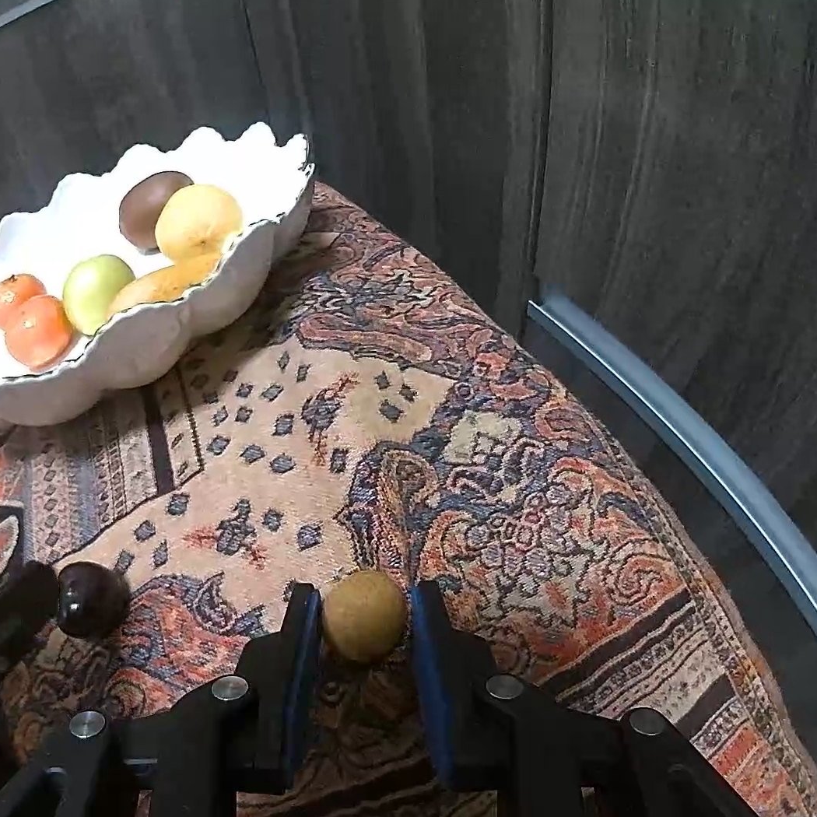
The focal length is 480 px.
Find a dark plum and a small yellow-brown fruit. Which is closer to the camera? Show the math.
Dark plum: at (91, 599), depth ≈ 14.7 cm
Small yellow-brown fruit: at (363, 616), depth ≈ 10.6 cm
Comparison: 10.6 < 14.7
Closer to the camera: small yellow-brown fruit
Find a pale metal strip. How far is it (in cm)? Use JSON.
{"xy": [746, 510], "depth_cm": 21.7}
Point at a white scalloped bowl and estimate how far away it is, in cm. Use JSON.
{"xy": [171, 340], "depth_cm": 17.9}
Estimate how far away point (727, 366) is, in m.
0.20
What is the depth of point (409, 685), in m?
0.14
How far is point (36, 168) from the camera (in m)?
0.35
